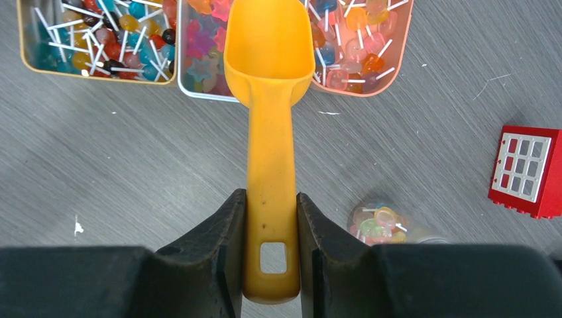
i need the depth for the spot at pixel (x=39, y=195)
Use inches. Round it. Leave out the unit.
11
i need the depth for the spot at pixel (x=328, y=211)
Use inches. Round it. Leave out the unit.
13
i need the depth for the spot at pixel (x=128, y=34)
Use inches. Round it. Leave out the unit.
10
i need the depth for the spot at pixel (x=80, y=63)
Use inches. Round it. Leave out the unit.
10
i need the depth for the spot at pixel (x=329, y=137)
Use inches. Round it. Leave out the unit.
13
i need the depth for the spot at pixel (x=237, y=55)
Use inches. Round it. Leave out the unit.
7
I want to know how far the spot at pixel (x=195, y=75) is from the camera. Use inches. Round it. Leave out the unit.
10
